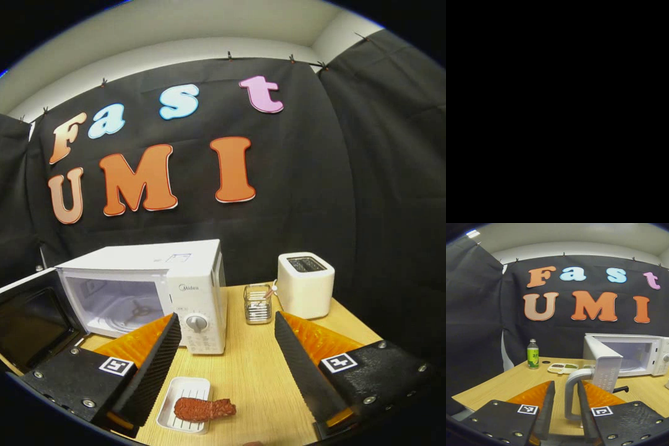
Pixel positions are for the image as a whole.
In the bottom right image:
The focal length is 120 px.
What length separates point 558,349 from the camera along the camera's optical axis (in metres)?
0.992

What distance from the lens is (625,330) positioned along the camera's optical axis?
2.855ft

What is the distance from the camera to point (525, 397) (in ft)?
0.320

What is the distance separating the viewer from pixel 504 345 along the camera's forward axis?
1.106m

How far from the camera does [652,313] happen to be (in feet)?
2.669

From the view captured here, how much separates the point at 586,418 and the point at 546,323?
94.5cm

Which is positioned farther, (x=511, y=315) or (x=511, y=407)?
(x=511, y=315)

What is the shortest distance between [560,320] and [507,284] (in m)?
0.731

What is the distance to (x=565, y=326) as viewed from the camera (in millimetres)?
963

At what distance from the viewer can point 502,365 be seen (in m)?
1.083

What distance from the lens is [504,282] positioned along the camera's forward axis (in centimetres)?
108.1

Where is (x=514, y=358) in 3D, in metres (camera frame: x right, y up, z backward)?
(-0.421, -0.269, -1.108)

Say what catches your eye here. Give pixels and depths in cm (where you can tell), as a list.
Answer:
- bottle [532,354]: 60.6 cm
- door handle [571,392]
- divided dish [562,368]: 65.3 cm

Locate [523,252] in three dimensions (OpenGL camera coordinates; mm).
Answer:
(-441, 1147, -1127)

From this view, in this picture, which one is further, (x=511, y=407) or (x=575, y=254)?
(x=575, y=254)

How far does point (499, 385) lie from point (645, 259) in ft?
5.548

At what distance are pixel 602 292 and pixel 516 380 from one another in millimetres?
935

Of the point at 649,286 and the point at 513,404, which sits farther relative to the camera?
the point at 649,286
